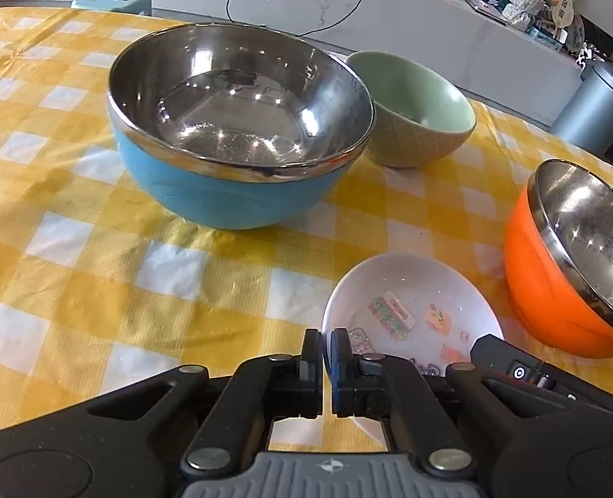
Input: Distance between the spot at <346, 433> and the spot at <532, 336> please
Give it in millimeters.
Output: 139
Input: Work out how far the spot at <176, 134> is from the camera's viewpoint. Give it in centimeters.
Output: 19.2
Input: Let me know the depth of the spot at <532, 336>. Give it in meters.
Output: 0.224
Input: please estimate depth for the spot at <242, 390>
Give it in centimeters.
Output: 8.7
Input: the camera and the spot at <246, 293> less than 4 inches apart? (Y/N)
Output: N
